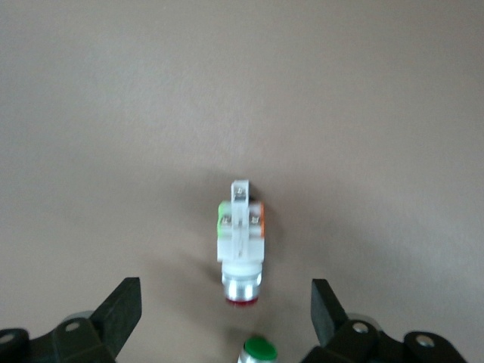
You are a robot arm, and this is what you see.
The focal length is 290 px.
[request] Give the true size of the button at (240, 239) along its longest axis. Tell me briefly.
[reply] It measures roughly 84 millimeters.
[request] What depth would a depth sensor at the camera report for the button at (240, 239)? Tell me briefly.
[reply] About 191 millimeters.
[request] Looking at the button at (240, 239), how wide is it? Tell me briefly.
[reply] The button at (240, 239): about 31 millimeters.
